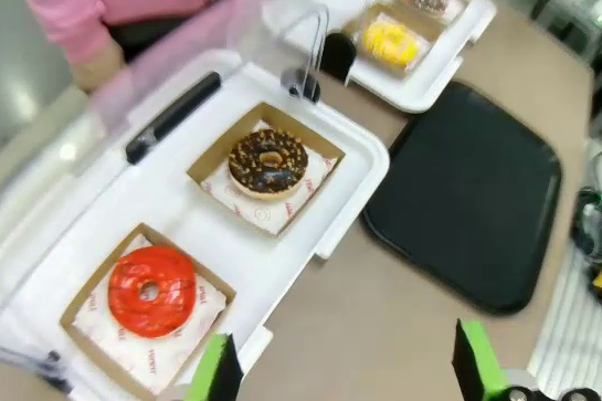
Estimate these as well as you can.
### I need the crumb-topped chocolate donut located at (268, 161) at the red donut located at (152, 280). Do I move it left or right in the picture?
Left

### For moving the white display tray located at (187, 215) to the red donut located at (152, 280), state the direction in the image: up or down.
Down

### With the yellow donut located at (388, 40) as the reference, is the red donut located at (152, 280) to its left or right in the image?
Left

